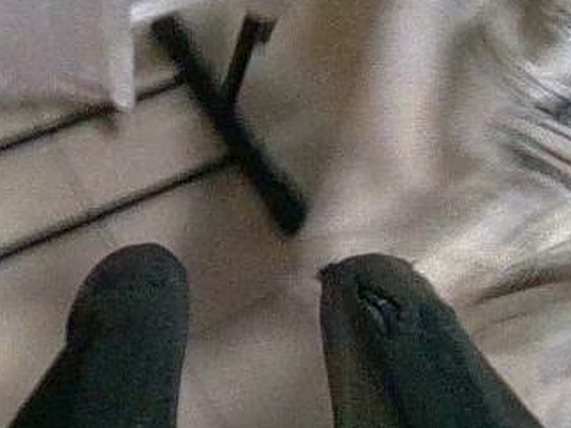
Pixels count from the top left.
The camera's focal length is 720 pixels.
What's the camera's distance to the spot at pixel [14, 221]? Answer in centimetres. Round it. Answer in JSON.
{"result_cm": 85}
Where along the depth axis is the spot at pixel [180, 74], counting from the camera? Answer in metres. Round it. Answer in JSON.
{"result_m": 1.00}
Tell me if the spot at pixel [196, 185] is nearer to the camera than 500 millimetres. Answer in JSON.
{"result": false}
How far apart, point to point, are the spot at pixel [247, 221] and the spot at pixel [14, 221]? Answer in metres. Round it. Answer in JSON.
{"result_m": 0.29}
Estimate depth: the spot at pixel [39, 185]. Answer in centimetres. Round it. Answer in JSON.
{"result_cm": 88}
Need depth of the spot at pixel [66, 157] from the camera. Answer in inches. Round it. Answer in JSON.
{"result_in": 35}
